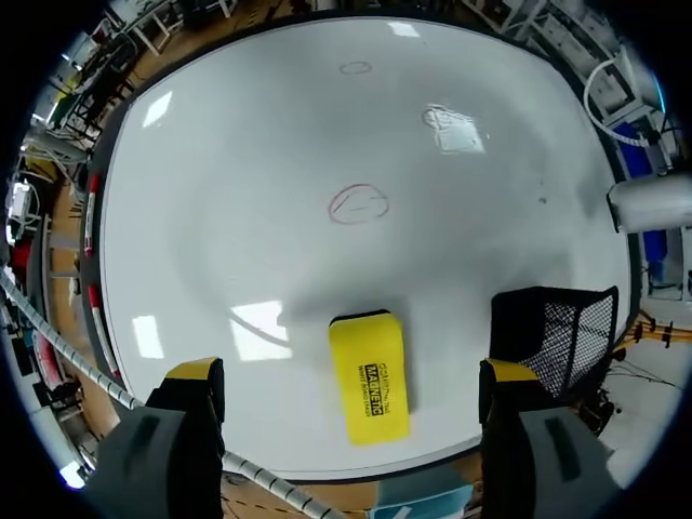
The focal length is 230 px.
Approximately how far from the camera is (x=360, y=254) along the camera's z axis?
6.78 inches

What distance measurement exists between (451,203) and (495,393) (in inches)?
6.05

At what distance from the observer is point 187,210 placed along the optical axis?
0.172 meters

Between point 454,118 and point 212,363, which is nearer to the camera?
point 212,363

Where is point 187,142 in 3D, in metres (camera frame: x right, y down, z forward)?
(-0.180, -0.135, 0.174)

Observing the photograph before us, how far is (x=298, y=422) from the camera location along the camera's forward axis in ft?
0.547

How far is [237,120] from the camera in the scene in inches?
6.91

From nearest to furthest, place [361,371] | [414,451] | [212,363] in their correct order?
[212,363] → [361,371] → [414,451]

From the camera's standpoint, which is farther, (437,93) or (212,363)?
(437,93)

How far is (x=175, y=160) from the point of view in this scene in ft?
0.569

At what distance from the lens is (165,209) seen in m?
0.171

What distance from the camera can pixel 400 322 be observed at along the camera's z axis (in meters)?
0.171

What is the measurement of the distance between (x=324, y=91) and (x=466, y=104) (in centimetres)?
15.2

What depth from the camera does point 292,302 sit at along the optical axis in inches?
6.71

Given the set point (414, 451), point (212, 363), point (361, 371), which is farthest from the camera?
point (414, 451)

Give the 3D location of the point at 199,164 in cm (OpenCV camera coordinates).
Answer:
(-15.1, -9.9, 17.3)

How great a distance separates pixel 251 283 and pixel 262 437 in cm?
15.6

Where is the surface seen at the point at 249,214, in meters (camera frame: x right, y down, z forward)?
(-0.085, -0.042, 0.172)

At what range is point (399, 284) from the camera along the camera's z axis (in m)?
0.172

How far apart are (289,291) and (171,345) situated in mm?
148

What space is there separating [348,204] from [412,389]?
0.163 m

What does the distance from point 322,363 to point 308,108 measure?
0.746ft

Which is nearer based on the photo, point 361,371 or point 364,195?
point 361,371
